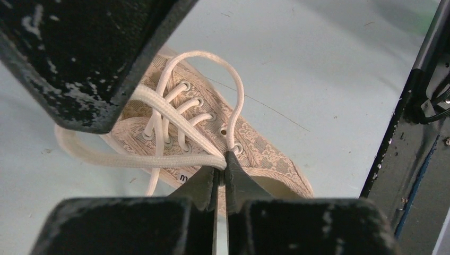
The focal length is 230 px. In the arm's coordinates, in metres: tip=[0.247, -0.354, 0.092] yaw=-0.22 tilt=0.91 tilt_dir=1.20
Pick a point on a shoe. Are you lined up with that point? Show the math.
Shoe: at (146, 135)
Going straight down, the gripper lands at: (208, 146)
Error right in the picture ≈ -0.053 m
Error up in the picture ≈ 0.013 m
Picture right, in the arm's axes = (cos(yaw), sin(yaw)) = (cos(-0.22), sin(-0.22)) = (0.976, -0.218)
Picture up, in the arm's axes = (-sin(yaw), cos(yaw)) = (0.218, 0.976)
Move = error right × picture right + error up × picture up = -0.053 × (0.976, -0.218) + 0.013 × (0.218, 0.976) = (-0.049, 0.024) m
New position = tip + move = (0.247, -0.354) + (-0.049, 0.024) = (0.198, -0.330) m
Length of the move = √((-0.049)² + 0.024²) = 0.055 m
Lined up (within 0.02 m)? 0.055 ≥ 0.02, so no
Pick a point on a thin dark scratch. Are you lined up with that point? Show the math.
Thin dark scratch: at (267, 105)
Going straight down, the gripper lands at: (208, 146)
Error right in the picture ≈ 0.063 m
Error up in the picture ≈ 0.042 m
Picture right, in the arm's axes = (cos(yaw), sin(yaw)) = (cos(-0.22), sin(-0.22)) = (0.976, -0.218)
Picture up, in the arm's axes = (-sin(yaw), cos(yaw)) = (0.218, 0.976)
Move = error right × picture right + error up × picture up = 0.063 × (0.976, -0.218) + 0.042 × (0.218, 0.976) = (0.071, 0.027) m
New position = tip + move = (0.247, -0.354) + (0.071, 0.027) = (0.318, -0.327) m
Length of the move = √(0.071² + 0.027²) = 0.076 m
Lined up (within 0.02 m)? 0.076 ≥ 0.02, so no
